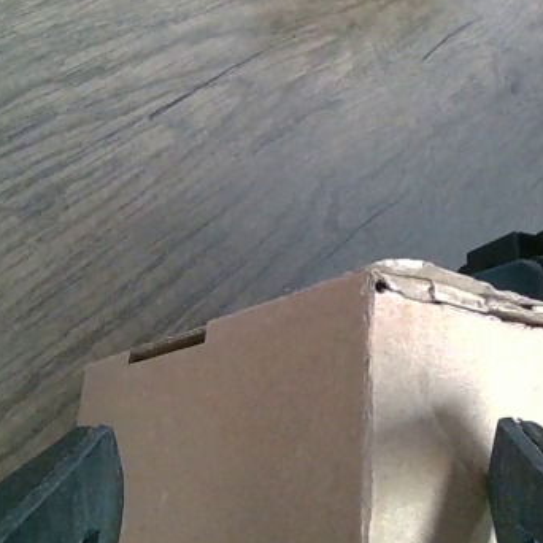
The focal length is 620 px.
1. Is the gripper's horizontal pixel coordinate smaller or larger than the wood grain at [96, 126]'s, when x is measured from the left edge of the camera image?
Larger.
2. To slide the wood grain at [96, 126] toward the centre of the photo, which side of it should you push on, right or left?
Left.
